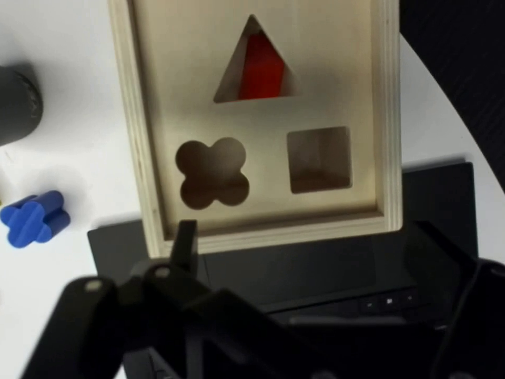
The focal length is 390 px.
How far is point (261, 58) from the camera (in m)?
0.20
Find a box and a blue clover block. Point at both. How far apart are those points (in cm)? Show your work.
Box: at (274, 167), depth ≈ 21.1 cm
Blue clover block: at (36, 217), depth ≈ 30.5 cm
Offset across the image ≈ 18.0 cm
Depth offset = 30.5 − 21.1 = 9.4 cm
Straight-line distance = √(offset across the image² + depth offset²) = √(18.0² + 9.4²) = 20.3 cm
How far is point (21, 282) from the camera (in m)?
0.36
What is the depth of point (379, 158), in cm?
20.9
